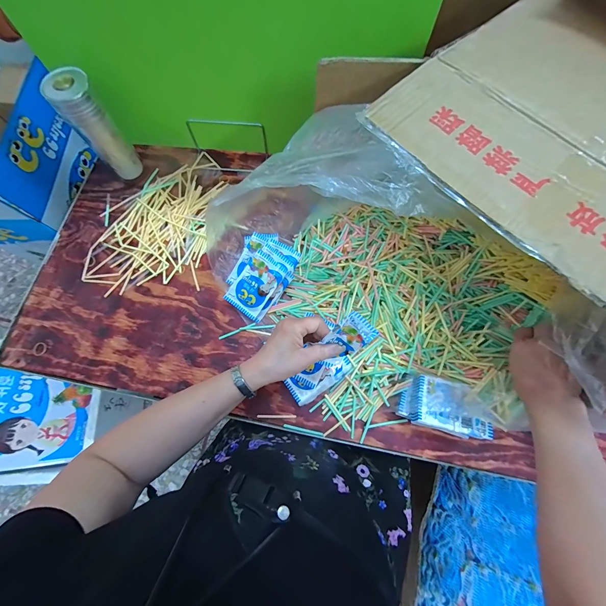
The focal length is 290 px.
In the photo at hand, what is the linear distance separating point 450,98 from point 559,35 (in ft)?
0.595

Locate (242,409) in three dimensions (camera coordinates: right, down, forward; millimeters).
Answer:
(-100, 174, 480)

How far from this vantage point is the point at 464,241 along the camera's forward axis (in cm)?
49.6

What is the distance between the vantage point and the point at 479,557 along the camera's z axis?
21.42 inches

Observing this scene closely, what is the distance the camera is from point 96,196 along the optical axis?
1.963ft

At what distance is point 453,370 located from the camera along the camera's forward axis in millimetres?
459

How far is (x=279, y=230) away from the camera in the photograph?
0.566 meters

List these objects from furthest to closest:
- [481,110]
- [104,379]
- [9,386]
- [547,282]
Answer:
[9,386], [104,379], [547,282], [481,110]

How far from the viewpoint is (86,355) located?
1.680ft

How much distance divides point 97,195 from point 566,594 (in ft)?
2.829

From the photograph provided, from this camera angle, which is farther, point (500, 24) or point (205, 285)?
point (205, 285)

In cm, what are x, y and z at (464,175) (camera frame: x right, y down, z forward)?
(15.5, -12.3, 28.1)

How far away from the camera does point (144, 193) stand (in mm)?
591

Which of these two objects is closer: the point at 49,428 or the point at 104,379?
the point at 104,379

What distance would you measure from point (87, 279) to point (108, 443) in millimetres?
349

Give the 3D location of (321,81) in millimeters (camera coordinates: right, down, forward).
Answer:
(22, -264, 349)

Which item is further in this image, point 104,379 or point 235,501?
point 104,379

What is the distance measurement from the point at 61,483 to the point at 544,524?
18.98 inches

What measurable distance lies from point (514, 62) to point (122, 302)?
2.156ft

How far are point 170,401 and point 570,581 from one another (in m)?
0.422

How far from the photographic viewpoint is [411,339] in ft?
1.538

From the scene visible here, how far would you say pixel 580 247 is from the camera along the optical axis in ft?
0.855

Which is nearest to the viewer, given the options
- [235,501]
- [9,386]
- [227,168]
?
[235,501]
